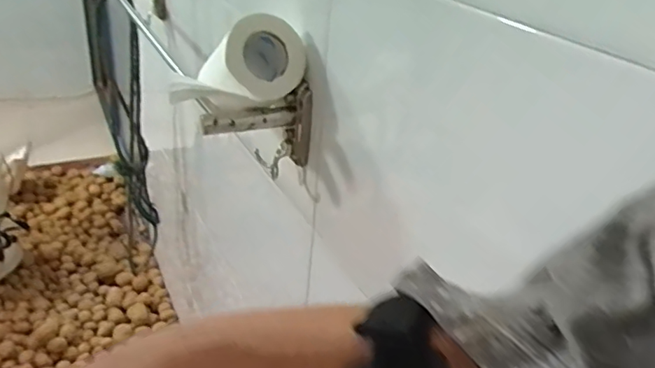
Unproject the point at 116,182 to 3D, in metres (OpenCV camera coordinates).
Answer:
(-0.606, -0.003, 1.602)

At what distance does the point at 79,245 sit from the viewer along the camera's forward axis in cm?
146.7

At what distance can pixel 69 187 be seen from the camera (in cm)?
160.0

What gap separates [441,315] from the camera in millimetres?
210

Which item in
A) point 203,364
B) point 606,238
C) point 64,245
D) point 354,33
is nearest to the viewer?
point 606,238

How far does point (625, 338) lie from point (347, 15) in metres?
0.320

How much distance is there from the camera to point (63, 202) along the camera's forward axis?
5.051 feet

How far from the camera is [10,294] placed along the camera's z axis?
1.310 m

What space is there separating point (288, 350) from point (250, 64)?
1.015 ft

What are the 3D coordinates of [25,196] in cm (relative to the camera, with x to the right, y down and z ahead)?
(-85.6, 3.5, 158.2)

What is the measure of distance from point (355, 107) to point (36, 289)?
44.86 inches

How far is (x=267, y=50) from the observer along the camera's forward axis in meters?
0.464

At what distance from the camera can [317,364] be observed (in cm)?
21.0

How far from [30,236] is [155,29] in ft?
2.704

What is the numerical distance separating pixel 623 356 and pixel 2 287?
142.1 cm

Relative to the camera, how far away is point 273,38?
45.6 centimetres

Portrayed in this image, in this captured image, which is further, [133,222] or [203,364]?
[133,222]

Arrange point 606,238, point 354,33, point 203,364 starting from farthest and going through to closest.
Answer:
point 354,33 > point 203,364 > point 606,238

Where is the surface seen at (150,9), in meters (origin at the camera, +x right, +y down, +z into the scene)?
(-0.279, -0.274, 0.877)

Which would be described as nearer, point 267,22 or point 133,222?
point 267,22

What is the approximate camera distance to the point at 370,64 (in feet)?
1.545

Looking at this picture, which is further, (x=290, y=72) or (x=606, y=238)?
(x=290, y=72)

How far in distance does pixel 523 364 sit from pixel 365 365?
0.056 meters
